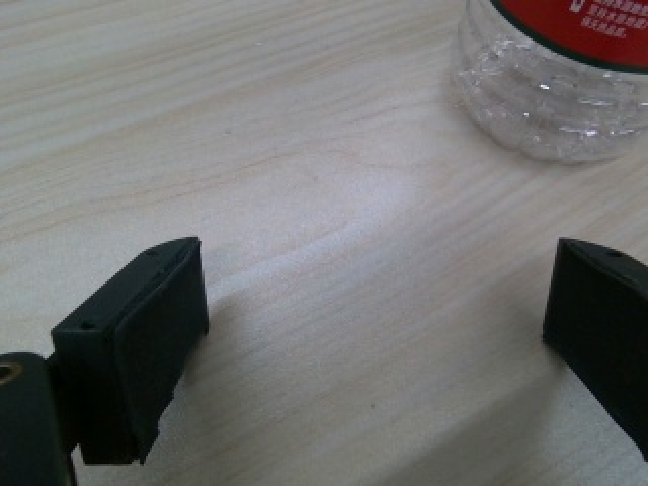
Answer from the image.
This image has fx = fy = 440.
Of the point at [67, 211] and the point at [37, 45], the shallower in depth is the point at [67, 211].
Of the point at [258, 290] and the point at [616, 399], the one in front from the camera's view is the point at [616, 399].
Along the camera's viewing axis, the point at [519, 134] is 11.4 centimetres out.
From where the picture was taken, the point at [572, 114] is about 10.1 centimetres away.
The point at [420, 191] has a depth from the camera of 11.9 centimetres.
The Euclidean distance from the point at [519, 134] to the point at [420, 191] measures 3.0 centimetres.
